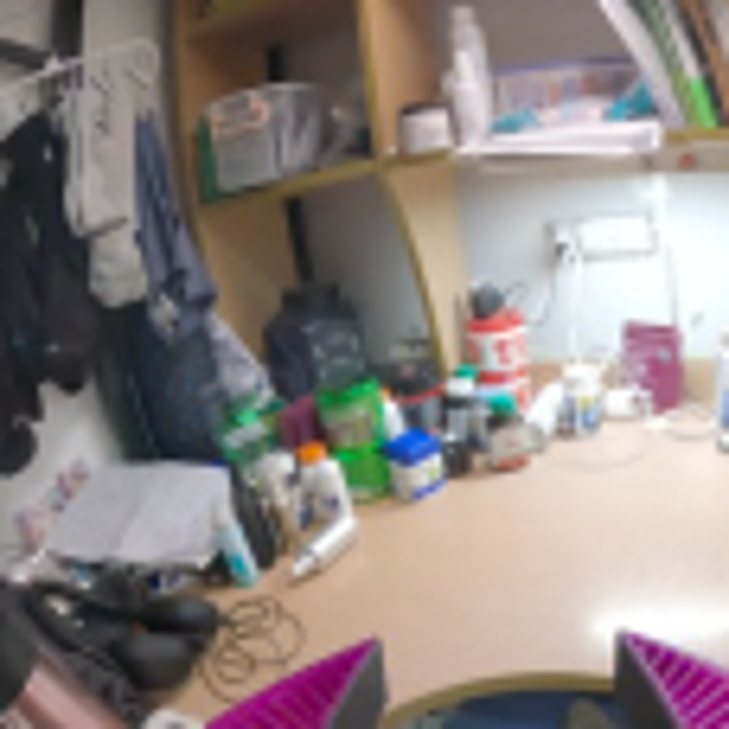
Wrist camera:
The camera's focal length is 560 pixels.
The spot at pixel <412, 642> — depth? 51.6cm
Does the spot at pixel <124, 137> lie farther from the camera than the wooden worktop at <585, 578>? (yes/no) yes
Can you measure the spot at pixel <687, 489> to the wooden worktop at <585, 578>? 23.0cm
